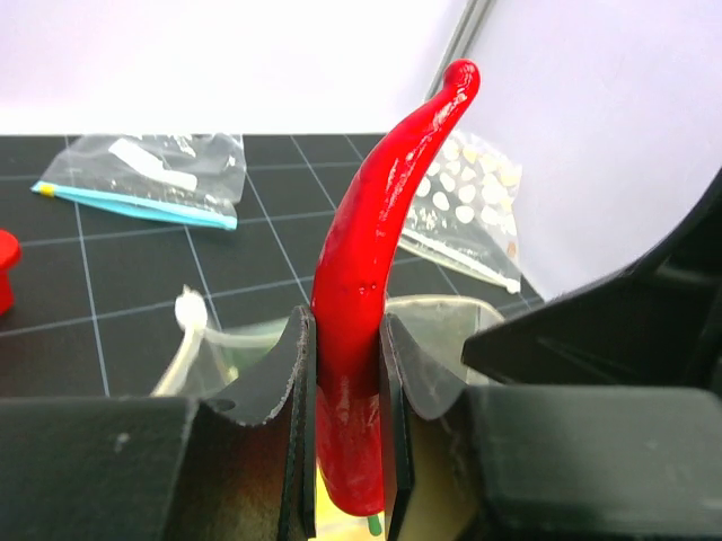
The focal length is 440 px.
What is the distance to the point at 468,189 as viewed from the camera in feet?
2.255

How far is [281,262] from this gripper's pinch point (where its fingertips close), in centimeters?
40.4

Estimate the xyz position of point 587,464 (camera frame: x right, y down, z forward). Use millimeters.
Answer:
(16, 14, 31)

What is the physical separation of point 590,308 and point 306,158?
1.996 ft

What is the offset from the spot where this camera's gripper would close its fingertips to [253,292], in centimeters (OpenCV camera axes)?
(-11.9, 0.4, 34.8)

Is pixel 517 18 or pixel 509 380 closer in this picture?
pixel 509 380

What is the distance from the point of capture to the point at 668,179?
533 millimetres

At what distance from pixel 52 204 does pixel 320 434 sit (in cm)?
50.0

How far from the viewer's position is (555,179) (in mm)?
666

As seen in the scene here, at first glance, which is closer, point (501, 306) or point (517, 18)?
point (501, 306)

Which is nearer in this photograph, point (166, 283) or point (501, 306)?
point (166, 283)

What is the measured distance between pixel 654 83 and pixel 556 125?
0.138m

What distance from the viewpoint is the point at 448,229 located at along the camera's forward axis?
64.0 centimetres

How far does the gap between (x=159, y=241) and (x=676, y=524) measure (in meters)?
0.540

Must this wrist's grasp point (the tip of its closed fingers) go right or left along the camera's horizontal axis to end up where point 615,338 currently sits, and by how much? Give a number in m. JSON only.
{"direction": "right", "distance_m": 0.087}

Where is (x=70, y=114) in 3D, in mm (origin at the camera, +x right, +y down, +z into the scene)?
(-383, -208, 576)

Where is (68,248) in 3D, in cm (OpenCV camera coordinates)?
(-30.9, -2.6, 46.1)

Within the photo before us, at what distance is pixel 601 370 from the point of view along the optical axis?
0.496 feet

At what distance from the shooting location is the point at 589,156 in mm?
614

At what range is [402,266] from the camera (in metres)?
0.601

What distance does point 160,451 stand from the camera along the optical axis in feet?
0.114

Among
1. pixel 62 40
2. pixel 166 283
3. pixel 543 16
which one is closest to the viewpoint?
pixel 166 283

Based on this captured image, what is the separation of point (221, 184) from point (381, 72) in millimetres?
367

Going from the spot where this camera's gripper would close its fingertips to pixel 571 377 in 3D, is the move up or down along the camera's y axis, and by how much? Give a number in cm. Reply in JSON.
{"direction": "down", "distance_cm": 2.0}

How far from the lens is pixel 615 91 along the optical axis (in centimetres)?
57.2

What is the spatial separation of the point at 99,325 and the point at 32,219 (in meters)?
0.161

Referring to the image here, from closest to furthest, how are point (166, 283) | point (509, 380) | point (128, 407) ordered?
point (128, 407) → point (509, 380) → point (166, 283)
